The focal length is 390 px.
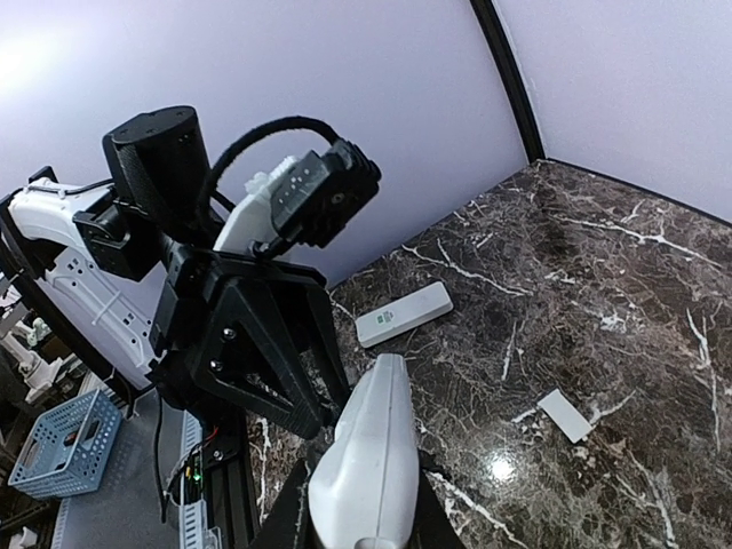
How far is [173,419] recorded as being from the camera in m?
0.606

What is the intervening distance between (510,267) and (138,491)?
667mm

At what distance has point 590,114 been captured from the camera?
55.1 centimetres

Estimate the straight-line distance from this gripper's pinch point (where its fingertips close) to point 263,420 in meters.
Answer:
0.465

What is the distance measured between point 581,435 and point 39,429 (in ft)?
3.438

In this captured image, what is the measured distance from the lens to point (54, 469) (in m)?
0.630

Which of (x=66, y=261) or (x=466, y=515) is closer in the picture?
(x=466, y=515)

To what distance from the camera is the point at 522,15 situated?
549 millimetres

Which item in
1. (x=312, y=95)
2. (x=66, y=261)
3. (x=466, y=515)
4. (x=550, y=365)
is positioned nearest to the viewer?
(x=466, y=515)

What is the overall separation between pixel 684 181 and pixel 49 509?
1.256m

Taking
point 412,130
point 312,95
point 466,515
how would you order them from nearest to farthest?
point 466,515
point 312,95
point 412,130

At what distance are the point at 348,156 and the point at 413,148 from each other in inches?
22.09

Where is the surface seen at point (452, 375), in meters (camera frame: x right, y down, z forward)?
(0.112, 0.116, 0.433)

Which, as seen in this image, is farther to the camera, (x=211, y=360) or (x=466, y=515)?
(x=466, y=515)

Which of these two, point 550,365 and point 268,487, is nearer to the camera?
point 550,365

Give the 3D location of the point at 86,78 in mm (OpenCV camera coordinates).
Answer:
(-430, -315, 471)

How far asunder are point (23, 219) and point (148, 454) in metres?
0.435

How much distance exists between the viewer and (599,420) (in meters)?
0.300

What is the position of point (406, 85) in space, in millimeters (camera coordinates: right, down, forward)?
(92, -338, 638)

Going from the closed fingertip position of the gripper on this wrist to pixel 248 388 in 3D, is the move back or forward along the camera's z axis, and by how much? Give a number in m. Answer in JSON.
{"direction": "forward", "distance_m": 0.086}

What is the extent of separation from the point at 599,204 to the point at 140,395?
0.938 metres

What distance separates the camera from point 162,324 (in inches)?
7.37

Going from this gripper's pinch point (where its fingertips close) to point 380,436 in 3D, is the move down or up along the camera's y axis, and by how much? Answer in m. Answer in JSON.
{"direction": "up", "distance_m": 0.022}

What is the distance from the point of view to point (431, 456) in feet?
1.191

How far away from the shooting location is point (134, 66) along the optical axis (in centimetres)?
49.2

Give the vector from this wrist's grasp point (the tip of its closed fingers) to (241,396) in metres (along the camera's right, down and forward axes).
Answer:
(-0.055, 0.006, 0.083)

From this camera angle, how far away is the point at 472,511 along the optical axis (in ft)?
0.972
